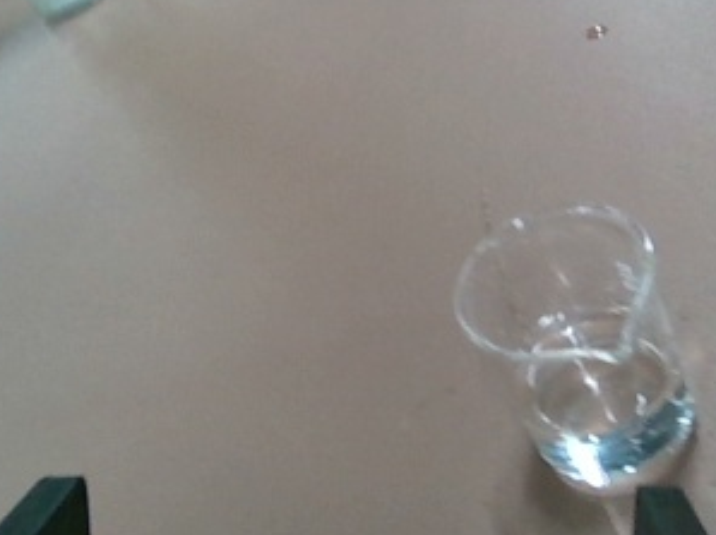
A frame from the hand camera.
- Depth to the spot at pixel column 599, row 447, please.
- 232mm.
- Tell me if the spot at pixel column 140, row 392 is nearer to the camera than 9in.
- No.
